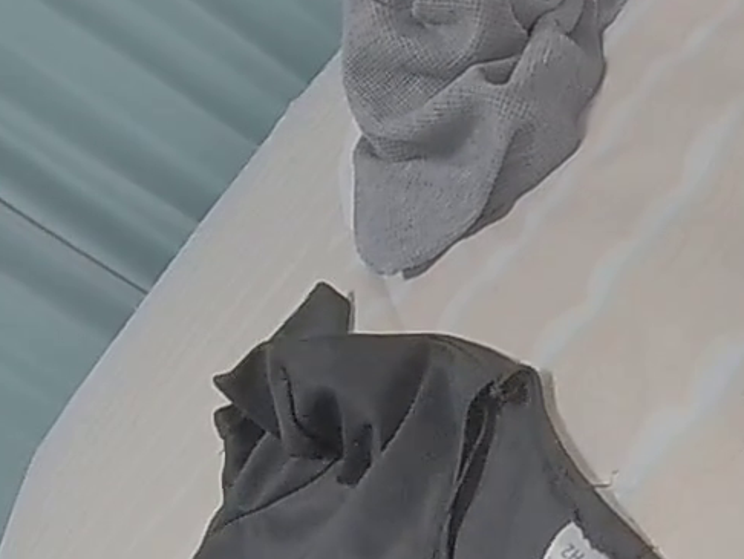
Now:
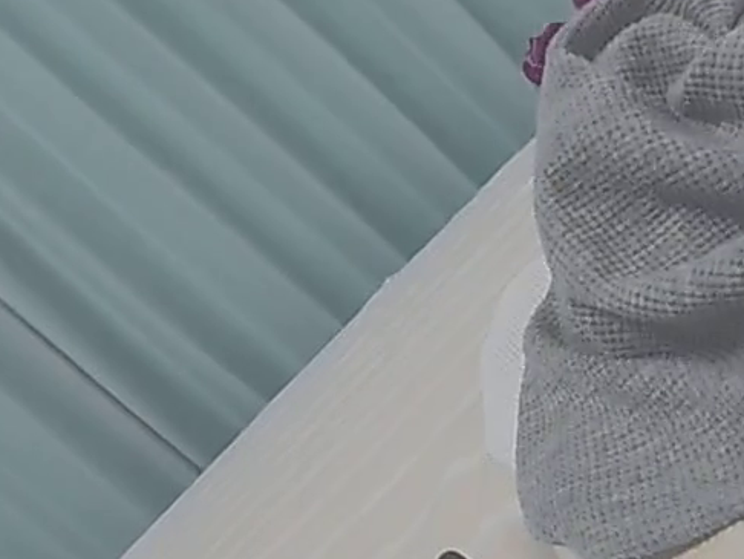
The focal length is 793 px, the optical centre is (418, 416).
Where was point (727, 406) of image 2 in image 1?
[443, 182]
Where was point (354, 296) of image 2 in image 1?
[258, 124]
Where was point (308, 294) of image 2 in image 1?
[222, 121]
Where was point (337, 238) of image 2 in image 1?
[242, 67]
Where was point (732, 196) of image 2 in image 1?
[442, 69]
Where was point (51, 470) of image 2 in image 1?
[10, 313]
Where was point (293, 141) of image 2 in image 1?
out of view
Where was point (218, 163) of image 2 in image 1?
[127, 12]
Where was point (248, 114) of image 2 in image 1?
out of view
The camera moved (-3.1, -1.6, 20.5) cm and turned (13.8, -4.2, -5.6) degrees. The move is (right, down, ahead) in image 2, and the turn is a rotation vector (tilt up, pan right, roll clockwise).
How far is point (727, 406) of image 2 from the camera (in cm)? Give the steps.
Same point in image 1: (443, 182)
Lens distortion: too large to triangulate
Estimated depth ≈ 19.8 cm
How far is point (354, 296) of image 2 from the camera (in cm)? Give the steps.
Same point in image 1: (258, 124)
Lens distortion: too large to triangulate
Estimated depth ≈ 148.0 cm
